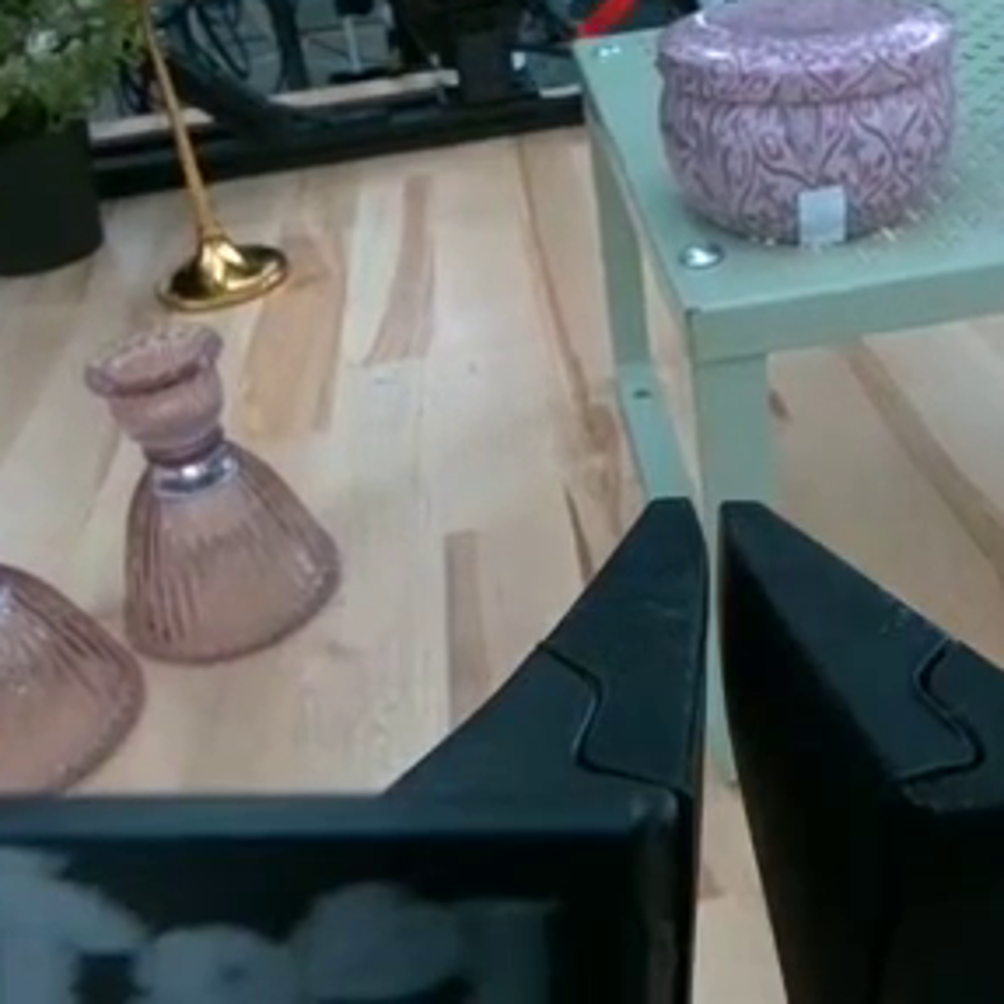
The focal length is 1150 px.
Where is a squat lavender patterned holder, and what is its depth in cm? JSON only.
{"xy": [809, 71], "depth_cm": 21.5}
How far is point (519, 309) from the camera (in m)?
0.524
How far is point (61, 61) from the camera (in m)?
0.549
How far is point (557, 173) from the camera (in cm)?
66.0
